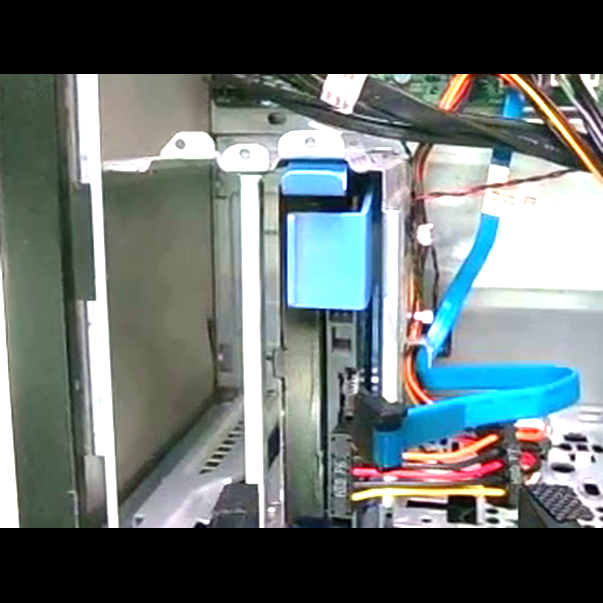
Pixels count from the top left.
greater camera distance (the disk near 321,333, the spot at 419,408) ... the disk near 321,333
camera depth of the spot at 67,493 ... 21.2 cm
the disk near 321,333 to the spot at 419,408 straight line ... 4.9 cm
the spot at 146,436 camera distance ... 26.6 cm
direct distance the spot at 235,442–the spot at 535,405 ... 15.0 cm
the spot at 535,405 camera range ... 18.5 cm
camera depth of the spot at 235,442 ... 30.4 cm
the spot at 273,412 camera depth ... 22.2 cm
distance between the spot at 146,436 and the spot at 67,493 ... 5.5 cm
